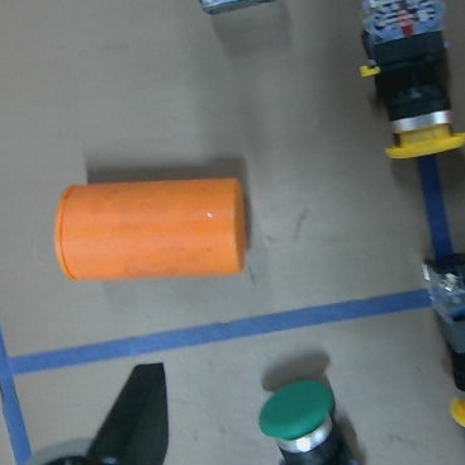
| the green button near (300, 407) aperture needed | 38 millimeters |
